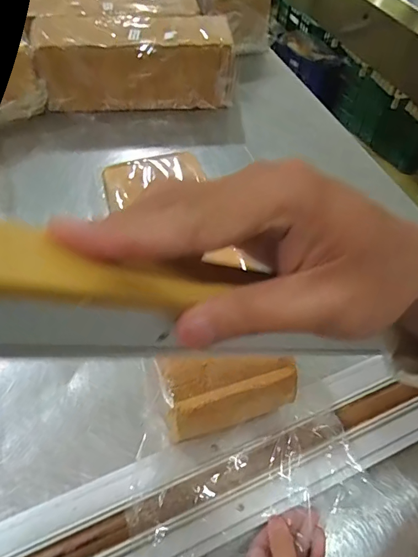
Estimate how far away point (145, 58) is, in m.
0.77
